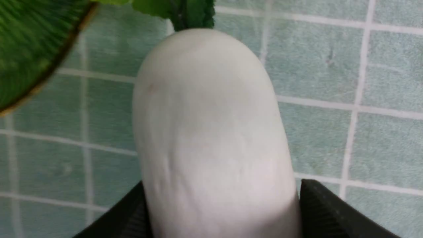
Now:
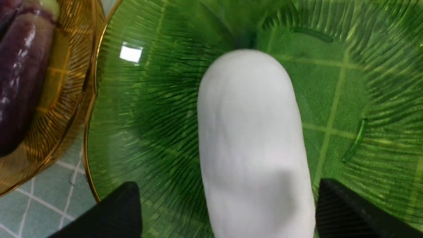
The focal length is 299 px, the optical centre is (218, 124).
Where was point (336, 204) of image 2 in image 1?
on the gripper
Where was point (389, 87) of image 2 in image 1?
out of view
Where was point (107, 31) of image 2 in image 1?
out of view
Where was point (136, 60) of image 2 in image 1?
out of view
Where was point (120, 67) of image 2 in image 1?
out of view
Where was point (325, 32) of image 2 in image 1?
out of view
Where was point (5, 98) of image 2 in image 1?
out of view
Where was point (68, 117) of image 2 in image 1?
out of view
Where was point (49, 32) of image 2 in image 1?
out of view
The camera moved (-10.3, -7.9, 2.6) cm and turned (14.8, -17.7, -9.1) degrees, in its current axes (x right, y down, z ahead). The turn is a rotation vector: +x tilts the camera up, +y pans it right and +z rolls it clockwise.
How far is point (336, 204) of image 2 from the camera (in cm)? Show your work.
Match in image 1: it moves with the camera, so can't triangulate
Depth by eye ≈ 10.0 cm
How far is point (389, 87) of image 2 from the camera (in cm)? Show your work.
Match in image 1: out of view, so can't triangulate
Depth by eye ≈ 16.6 cm
